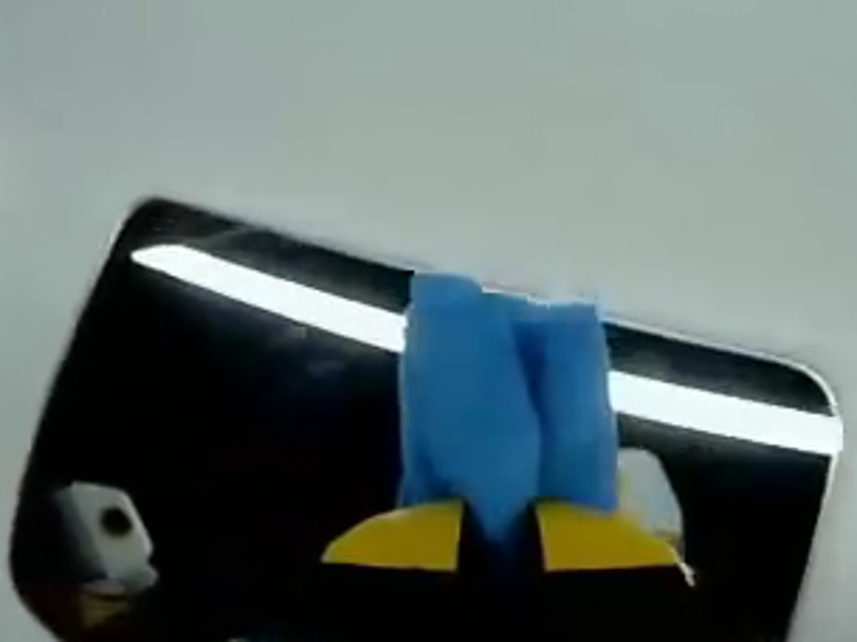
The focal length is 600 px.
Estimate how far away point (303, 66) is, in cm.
20.4
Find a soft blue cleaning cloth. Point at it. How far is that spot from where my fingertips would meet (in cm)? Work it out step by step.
Where the fingertips would meet: at (518, 482), depth ≈ 12.8 cm
Soft blue cleaning cloth: at (503, 373), depth ≈ 11.0 cm
Ahead = object depth − fingertip depth = 11.0 − 12.8 = -1.8 cm
Right of the fingertips ≈ -0.5 cm
Down from the fingertips ≈ -3.0 cm
Total distance = √(ahead² + right² + down²) = √((-1.8)² + (-0.5)² + (-3.0)²) = 3.5 cm
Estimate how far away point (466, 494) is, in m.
0.101
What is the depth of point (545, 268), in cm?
15.5
